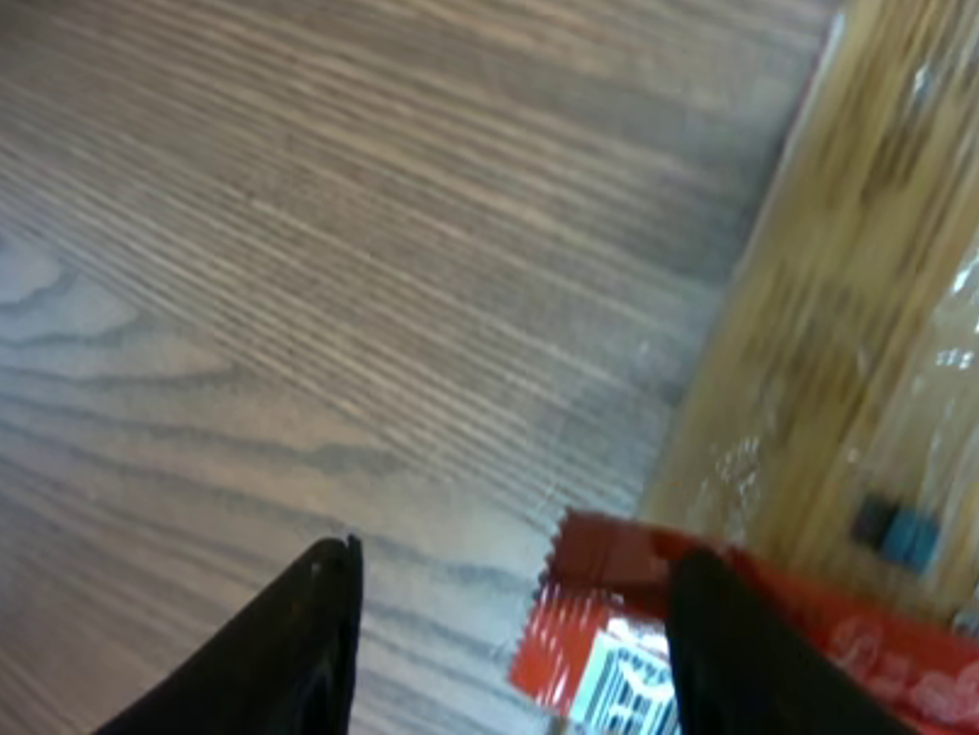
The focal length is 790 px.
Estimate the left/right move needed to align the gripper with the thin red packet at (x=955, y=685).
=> 5.5 cm to the right
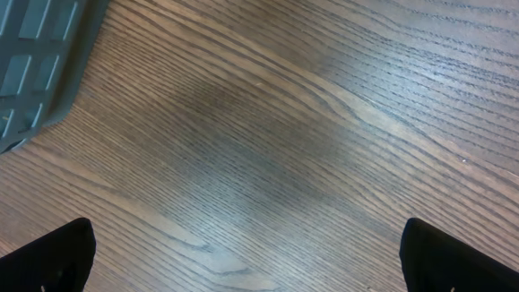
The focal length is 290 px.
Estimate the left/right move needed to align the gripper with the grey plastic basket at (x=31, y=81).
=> 13.2 cm to the left
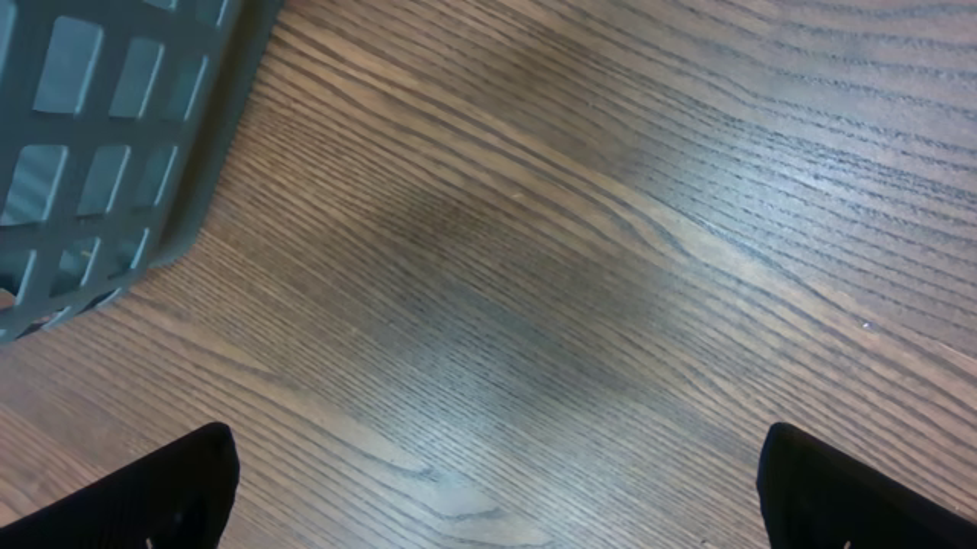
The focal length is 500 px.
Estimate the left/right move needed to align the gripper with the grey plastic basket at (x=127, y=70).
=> 11.9 cm to the left
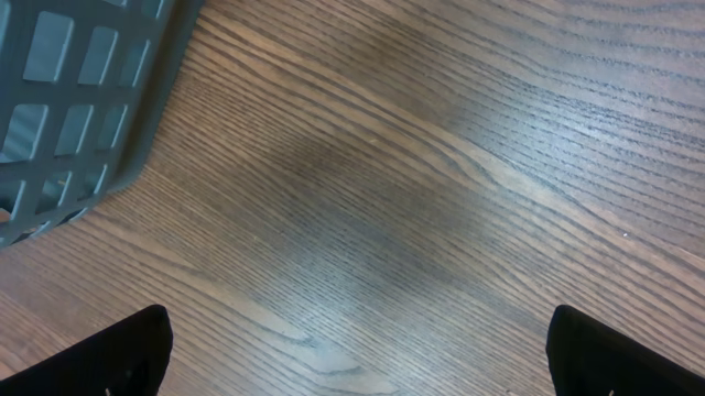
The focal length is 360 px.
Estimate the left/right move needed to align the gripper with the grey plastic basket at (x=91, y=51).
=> 11.9 cm to the left
